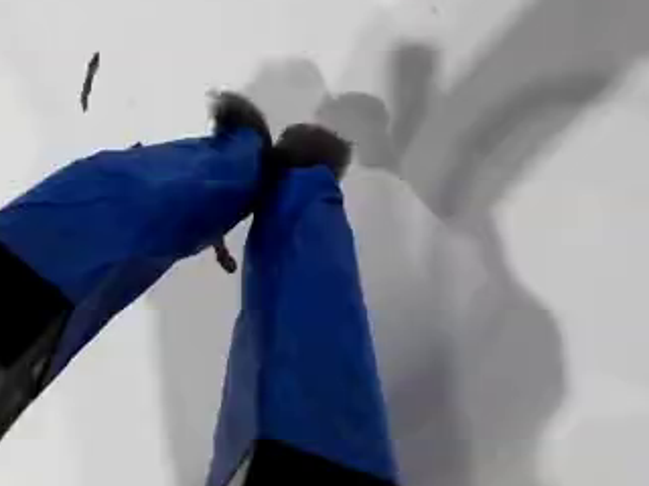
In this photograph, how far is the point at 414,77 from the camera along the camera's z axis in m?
0.173

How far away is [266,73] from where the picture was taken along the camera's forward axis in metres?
0.183

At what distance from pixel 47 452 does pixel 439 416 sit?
90 millimetres

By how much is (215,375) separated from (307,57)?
6.5 centimetres

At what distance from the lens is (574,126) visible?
0.540ft

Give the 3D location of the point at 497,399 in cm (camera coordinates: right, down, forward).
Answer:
(3.0, 2.8, 17.7)

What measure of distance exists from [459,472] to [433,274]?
0.037 metres

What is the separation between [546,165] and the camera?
0.167 m

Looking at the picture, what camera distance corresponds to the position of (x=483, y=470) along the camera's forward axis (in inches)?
7.09

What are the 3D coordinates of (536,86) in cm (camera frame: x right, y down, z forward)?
(3.5, -2.6, 16.6)

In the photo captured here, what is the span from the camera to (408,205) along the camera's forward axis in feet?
0.581

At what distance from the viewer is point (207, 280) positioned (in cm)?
19.4

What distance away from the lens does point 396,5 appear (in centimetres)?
17.2

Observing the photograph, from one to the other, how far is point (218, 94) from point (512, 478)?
0.088 meters

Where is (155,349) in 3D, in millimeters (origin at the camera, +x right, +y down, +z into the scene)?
(-35, 22, 201)

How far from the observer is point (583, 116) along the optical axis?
16.4 cm

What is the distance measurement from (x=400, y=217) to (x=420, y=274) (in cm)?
1.1

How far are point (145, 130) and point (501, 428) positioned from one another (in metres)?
0.088
